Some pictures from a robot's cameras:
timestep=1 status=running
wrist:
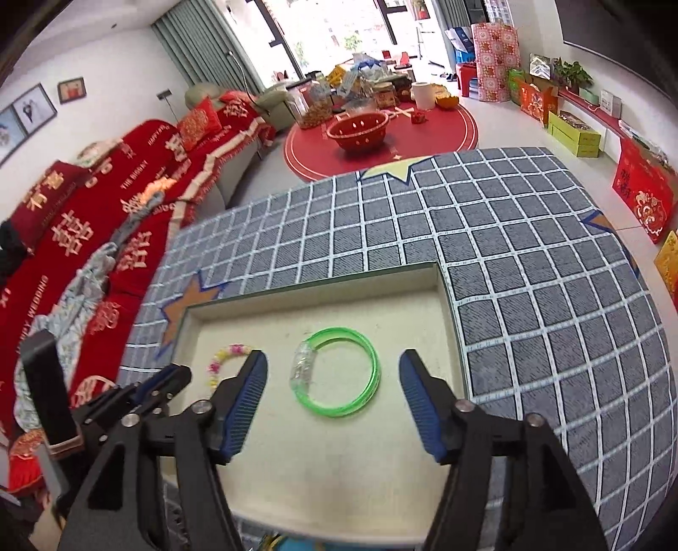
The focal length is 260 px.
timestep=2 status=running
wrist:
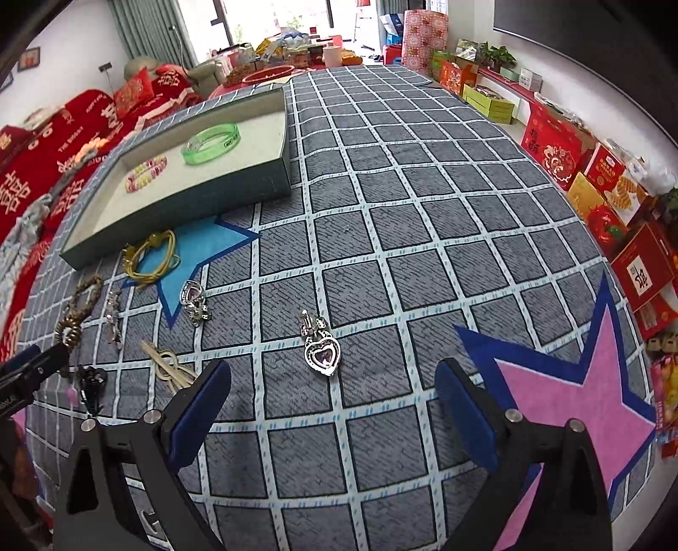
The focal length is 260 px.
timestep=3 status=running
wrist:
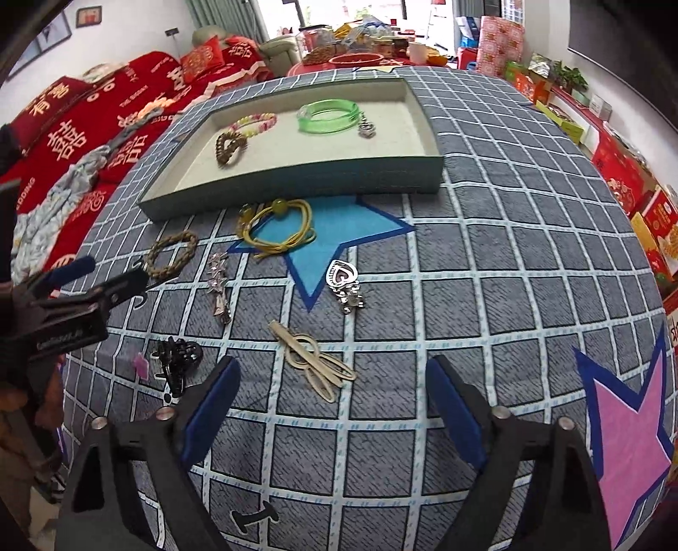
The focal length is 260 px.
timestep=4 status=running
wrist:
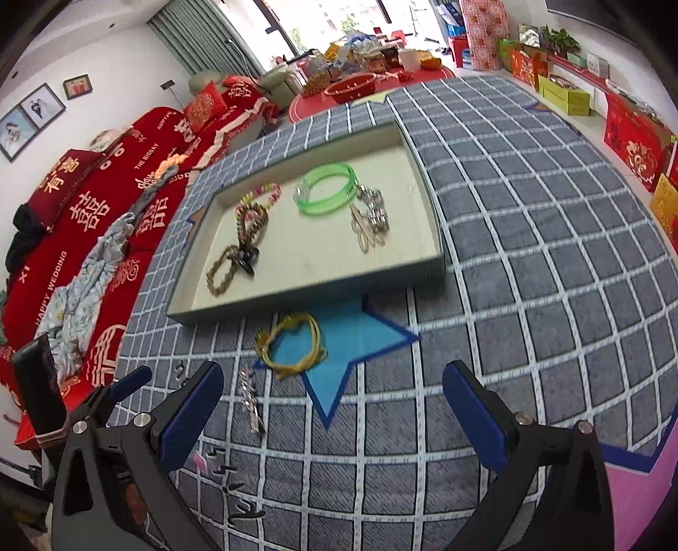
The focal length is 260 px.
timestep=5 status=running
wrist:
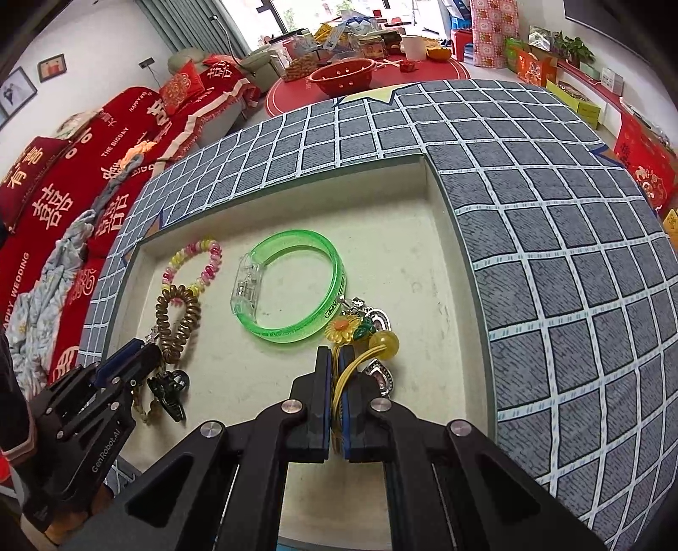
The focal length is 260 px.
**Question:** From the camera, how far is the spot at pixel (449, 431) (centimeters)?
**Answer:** 6.4 centimeters

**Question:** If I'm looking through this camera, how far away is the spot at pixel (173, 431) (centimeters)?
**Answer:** 14.7 centimeters

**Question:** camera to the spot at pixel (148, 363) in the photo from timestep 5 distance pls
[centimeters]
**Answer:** 15.1 centimeters

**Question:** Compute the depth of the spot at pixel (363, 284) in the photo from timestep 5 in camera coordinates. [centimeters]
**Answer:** 15.3 centimeters

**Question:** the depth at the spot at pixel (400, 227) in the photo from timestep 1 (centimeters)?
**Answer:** 28.2 centimeters

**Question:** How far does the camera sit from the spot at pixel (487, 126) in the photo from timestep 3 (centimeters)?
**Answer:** 22.7 centimeters

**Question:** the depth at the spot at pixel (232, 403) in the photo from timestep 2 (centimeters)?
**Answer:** 12.1 centimeters

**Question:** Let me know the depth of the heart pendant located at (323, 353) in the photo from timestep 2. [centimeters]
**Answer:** 12.8 centimeters

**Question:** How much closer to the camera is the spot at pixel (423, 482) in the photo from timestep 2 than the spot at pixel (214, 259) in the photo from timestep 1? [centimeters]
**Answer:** 29.1 centimeters

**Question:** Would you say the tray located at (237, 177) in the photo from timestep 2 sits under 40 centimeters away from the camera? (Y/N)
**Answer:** Y

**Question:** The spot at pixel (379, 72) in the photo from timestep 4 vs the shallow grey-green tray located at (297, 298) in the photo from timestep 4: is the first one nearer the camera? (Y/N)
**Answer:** N

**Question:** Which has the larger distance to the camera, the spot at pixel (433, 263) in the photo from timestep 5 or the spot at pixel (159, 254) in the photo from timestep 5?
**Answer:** the spot at pixel (159, 254) in the photo from timestep 5

